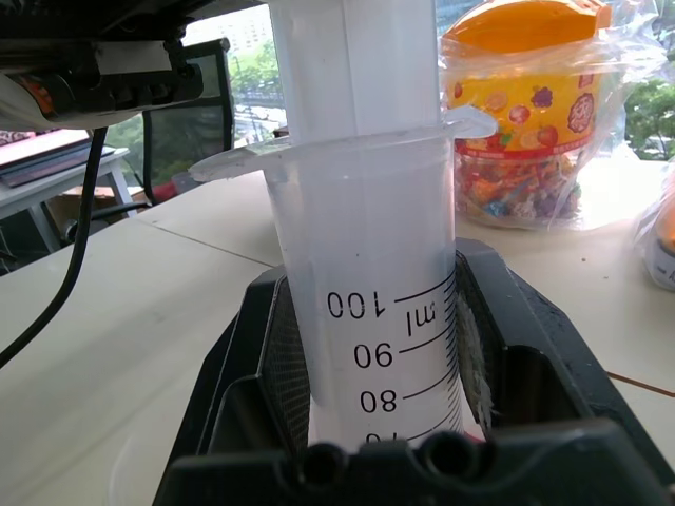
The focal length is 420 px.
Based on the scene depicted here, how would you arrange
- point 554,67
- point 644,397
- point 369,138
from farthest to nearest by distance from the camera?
point 554,67 → point 644,397 → point 369,138

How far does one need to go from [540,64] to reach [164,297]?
392 mm

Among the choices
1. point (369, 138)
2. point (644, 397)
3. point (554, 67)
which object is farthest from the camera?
point (554, 67)

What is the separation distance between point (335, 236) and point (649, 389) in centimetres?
25.8

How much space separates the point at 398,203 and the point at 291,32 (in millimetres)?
33

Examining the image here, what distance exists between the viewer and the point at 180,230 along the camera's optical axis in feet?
1.723

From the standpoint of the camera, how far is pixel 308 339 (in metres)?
0.082

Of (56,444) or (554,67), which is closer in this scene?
(56,444)

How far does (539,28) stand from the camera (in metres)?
0.361

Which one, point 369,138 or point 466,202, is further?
point 466,202

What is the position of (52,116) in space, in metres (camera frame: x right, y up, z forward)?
(-0.093, 0.045, 0.137)

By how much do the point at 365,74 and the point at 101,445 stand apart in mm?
272

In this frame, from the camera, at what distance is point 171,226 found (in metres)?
0.544

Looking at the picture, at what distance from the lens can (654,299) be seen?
0.305m

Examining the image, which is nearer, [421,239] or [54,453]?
[421,239]

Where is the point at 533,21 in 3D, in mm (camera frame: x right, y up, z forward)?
(177, 204, 364)

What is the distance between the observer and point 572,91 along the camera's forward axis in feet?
1.192

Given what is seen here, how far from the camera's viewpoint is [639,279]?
32.7 centimetres

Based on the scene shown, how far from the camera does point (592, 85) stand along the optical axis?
0.361m

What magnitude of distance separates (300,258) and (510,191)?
15.38 inches

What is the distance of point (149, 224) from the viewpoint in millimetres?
554

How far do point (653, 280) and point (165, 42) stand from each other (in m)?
0.370

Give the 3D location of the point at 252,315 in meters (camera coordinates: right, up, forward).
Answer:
(-0.014, -0.011, 0.075)
